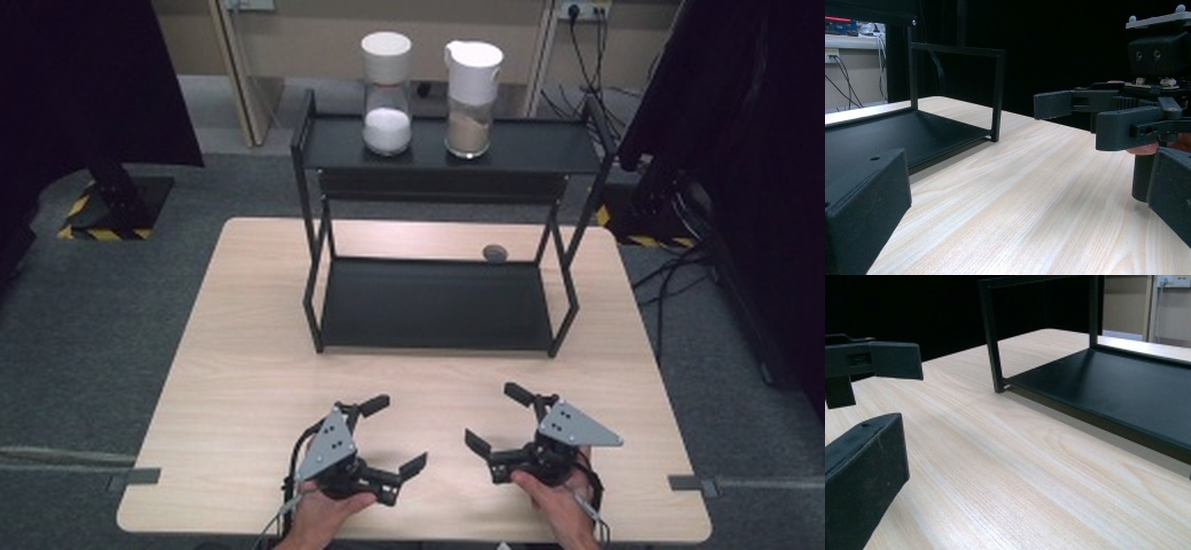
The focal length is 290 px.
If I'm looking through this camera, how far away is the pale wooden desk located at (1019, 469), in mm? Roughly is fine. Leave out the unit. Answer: 248
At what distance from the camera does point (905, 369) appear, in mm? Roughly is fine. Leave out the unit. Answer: 220
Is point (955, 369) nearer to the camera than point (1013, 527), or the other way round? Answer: point (1013, 527)
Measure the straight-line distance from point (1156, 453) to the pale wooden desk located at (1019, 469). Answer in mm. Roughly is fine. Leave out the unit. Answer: 117
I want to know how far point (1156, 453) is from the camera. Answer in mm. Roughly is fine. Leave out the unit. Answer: 243
